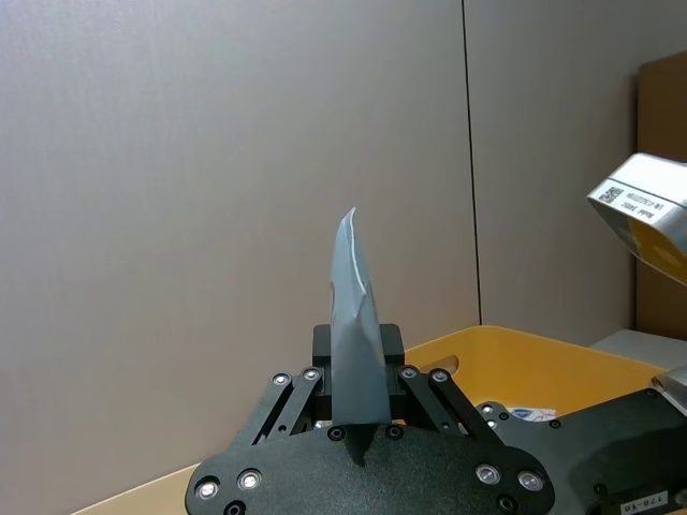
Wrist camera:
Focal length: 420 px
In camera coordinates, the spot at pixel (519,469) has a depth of 10.2 centimeters.
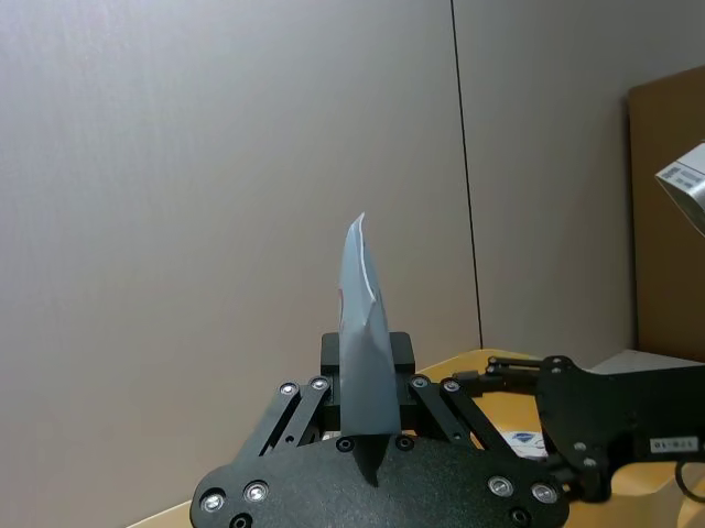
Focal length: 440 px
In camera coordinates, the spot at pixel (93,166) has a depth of 35.9 centimeters.
